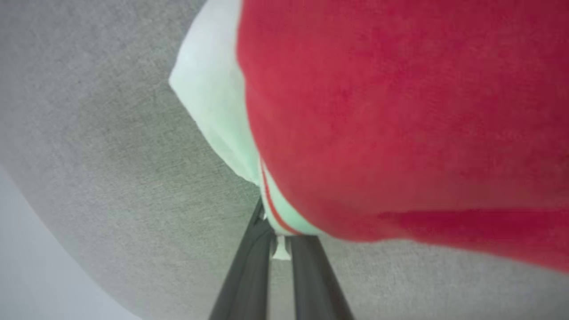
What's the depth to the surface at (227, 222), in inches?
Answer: 4.9 inches
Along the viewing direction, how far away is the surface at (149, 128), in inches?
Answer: 4.4 inches
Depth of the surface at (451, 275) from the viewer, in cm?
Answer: 10.9 centimetres
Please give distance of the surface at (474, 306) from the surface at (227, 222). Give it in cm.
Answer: 14.7 centimetres
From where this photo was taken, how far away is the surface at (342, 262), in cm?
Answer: 12.3 centimetres
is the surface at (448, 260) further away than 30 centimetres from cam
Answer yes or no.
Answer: No
